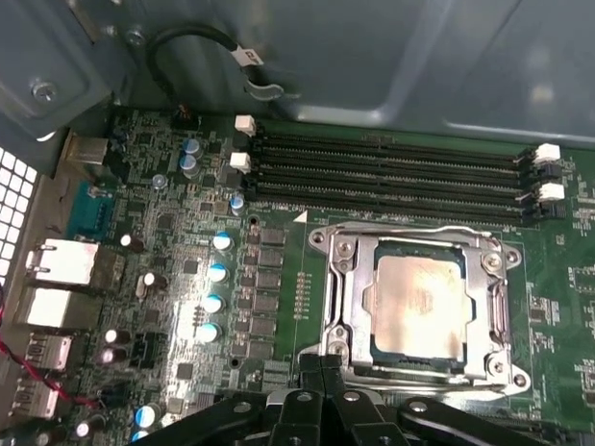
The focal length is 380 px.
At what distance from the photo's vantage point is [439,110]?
186mm

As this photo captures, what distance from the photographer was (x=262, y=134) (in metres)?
0.190

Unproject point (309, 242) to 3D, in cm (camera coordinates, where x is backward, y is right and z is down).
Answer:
(-18.3, 0.6, 0.9)

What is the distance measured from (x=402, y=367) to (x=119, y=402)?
0.122 m

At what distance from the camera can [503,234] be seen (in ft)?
0.615

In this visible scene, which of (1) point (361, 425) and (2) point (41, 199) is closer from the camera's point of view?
(1) point (361, 425)

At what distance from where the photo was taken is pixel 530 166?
187 millimetres

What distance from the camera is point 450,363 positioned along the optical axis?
0.165 meters

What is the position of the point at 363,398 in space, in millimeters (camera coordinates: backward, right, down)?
(-112, 20, 52)

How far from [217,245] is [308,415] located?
9.2cm

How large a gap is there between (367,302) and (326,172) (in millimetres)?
67

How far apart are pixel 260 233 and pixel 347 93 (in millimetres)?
80

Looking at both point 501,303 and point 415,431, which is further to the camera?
point 501,303

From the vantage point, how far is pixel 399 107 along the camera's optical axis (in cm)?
18.7

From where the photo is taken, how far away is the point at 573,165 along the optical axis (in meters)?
0.199

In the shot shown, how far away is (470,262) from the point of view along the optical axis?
17.6 centimetres

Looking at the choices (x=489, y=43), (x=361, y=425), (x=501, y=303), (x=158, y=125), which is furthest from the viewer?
(x=158, y=125)

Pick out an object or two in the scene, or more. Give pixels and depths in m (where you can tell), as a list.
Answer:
- thin wire lever [413, 228]
- cpu cover [346, 279]: 0.174 m
